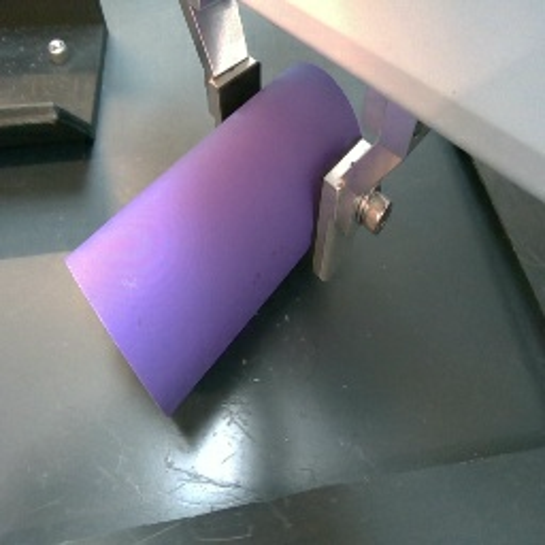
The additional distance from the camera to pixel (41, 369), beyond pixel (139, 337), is 35 mm.
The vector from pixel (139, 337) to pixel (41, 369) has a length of 66 mm.
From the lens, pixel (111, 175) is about 174 mm away.
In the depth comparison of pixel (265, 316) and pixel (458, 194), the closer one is pixel (265, 316).
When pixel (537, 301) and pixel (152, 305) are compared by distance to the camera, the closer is pixel (152, 305).
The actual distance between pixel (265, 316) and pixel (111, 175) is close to 100 mm.
